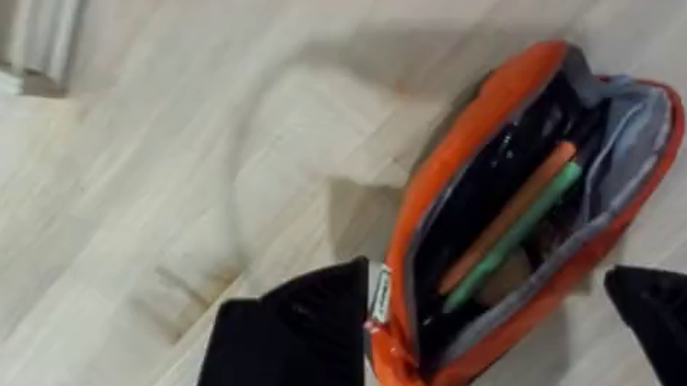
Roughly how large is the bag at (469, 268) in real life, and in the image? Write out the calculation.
True span ≈ 22.0 cm
Edges: (382, 384), (613, 77)
Apparent span = √((613 − 382)² + (384 − 77)²) = 384 px
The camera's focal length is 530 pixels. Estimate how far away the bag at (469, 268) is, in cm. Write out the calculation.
Distance = focal length × true span ÷ apparent span = 530 × 22.0 ÷ 384 = 30.4 cm
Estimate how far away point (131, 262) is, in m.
0.370
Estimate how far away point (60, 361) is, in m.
0.386
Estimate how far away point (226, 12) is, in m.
0.337
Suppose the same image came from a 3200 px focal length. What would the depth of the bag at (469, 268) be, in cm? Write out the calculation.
Distance = focal length × true span ÷ apparent span = 3200 × 22.0 ÷ 384 = 183.3 cm
